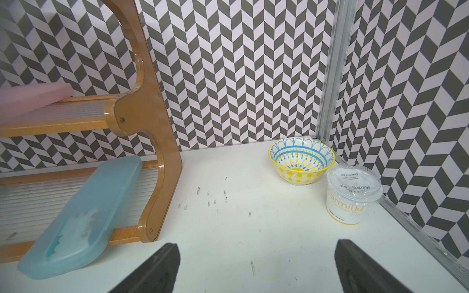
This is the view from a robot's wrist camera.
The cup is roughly 8.7 cm across.
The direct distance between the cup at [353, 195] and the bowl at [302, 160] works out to 14.6 cm.
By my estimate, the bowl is 36.3 cm from the camera.
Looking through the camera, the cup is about 22.3 cm away.
